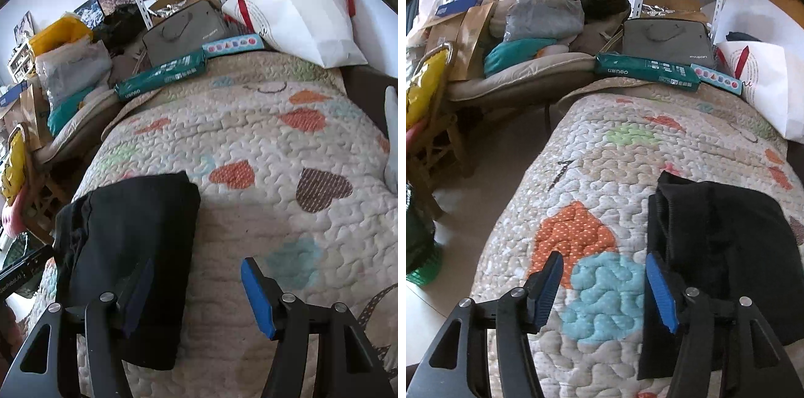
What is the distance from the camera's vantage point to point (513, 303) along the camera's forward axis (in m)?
0.063

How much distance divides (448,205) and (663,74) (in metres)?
0.921

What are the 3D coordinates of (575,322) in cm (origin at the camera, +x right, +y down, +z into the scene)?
(-2.3, 9.8, 12.5)

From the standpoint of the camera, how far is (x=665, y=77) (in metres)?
0.457

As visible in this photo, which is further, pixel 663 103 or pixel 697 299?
pixel 663 103

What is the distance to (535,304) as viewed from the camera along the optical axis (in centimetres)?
6.8

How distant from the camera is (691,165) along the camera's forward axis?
0.287m

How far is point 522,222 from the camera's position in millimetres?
206

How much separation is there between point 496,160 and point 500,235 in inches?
28.31

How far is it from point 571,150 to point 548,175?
59mm

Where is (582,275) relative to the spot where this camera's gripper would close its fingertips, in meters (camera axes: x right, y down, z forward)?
(-0.020, 0.027, 0.025)

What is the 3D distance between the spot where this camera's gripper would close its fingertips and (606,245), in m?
0.047

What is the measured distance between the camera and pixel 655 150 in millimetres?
295

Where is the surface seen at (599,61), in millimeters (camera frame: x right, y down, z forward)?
(-15, -425, 466)

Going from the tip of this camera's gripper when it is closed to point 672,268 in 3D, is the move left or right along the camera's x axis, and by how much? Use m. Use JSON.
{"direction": "right", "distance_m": 0.046}

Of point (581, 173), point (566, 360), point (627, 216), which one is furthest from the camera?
point (581, 173)

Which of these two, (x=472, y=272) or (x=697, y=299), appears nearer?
(x=697, y=299)

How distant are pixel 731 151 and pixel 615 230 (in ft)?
1.111

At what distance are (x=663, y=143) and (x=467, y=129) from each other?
1.135 meters

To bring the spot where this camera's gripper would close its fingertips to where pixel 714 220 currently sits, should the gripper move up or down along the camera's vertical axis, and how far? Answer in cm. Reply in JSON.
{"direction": "up", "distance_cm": 2.2}

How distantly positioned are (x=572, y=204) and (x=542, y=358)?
0.527 feet

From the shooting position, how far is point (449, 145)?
1.792 ft

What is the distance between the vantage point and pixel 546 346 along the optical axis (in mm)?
109

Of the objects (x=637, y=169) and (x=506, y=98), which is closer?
(x=637, y=169)

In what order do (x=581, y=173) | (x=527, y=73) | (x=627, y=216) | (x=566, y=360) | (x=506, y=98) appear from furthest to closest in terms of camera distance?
(x=506, y=98), (x=527, y=73), (x=581, y=173), (x=627, y=216), (x=566, y=360)

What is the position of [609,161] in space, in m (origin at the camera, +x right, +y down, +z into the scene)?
(0.006, -0.052, 0.260)

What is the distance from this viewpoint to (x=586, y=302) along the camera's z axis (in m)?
0.138
